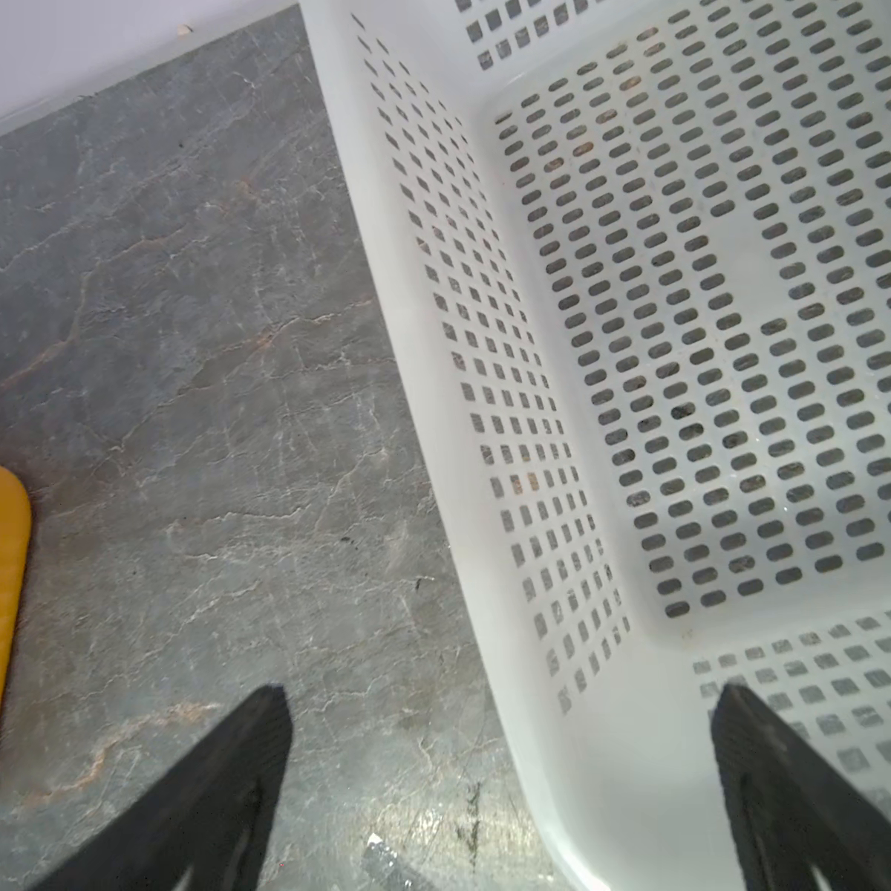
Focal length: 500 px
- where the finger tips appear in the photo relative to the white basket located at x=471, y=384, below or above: below
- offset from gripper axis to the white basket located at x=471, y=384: 1 centimetre left; 2 centimetres up
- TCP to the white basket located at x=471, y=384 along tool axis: 10 centimetres
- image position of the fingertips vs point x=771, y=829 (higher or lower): higher
